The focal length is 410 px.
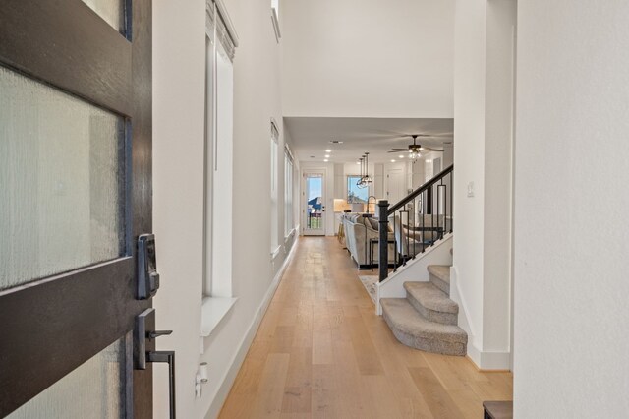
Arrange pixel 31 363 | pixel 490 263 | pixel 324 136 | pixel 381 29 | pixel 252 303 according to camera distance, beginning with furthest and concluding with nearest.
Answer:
pixel 324 136, pixel 381 29, pixel 252 303, pixel 490 263, pixel 31 363

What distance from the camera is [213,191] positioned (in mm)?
2527

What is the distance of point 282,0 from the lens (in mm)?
6113

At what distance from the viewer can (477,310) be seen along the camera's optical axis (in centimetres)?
290

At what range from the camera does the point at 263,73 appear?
4.15 meters

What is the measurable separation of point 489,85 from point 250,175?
188cm

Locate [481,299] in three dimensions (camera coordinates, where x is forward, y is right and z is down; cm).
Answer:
(283, 116, 62)

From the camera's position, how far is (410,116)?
21.5 ft

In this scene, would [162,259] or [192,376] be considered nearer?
[162,259]

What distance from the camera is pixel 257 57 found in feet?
12.0

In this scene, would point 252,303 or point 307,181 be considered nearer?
point 252,303

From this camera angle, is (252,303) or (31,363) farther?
(252,303)

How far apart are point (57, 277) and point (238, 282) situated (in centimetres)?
227

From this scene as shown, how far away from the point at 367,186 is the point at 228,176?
1182 centimetres

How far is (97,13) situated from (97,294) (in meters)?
0.47

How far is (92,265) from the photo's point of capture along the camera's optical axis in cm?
66

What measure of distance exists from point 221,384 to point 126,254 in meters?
1.75

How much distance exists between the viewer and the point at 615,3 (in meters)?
0.94

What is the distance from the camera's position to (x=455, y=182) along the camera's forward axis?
338cm

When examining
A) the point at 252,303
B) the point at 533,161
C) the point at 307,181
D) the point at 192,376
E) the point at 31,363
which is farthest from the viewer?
the point at 307,181

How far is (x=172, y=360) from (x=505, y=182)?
101 inches

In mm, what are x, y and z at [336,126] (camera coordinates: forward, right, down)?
(7305, 396, -1486)

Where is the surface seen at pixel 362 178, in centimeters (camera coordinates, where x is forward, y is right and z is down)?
(1269, 148, -96)
